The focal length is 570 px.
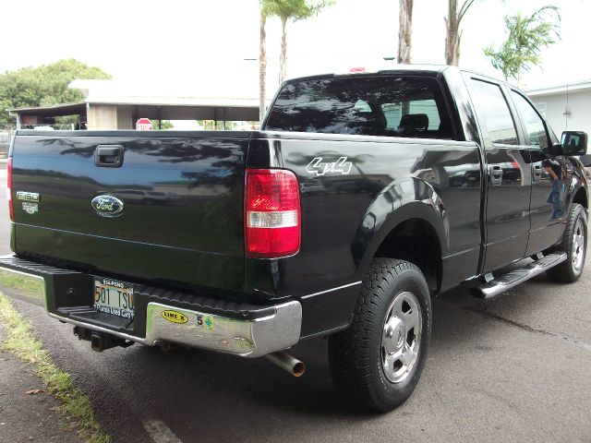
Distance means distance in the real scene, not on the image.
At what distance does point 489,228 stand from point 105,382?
2.87 meters

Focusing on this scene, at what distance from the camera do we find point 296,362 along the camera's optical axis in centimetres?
279

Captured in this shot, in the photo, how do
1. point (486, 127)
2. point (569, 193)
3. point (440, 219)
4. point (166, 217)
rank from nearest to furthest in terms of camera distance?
1. point (166, 217)
2. point (440, 219)
3. point (486, 127)
4. point (569, 193)

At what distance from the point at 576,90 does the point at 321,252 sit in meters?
23.0

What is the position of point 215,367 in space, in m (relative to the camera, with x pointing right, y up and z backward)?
(-0.56, -1.02, -3.96)

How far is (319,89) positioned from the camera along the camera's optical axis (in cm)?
457

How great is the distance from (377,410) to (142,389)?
1472 mm

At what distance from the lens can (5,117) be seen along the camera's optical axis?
66938mm

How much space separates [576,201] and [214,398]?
473 centimetres

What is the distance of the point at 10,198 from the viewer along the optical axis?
11.7ft

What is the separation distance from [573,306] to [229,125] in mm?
42770

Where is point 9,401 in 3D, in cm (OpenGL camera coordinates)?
(-170, -107, -338)

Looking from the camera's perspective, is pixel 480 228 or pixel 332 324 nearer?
pixel 332 324

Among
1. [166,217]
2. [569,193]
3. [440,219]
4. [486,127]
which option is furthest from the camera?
[569,193]

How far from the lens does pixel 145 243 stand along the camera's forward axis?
2.87m

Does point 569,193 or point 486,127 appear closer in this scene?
point 486,127

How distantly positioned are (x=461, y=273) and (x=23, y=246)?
2.87m

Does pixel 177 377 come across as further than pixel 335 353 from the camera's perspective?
Yes

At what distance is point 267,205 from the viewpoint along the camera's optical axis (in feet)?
8.21

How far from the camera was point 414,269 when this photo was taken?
3371mm

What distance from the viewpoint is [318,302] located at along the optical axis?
2.72m

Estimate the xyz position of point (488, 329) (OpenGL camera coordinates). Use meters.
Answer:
(1.62, -0.91, -4.79)

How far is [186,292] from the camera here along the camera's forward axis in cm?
279
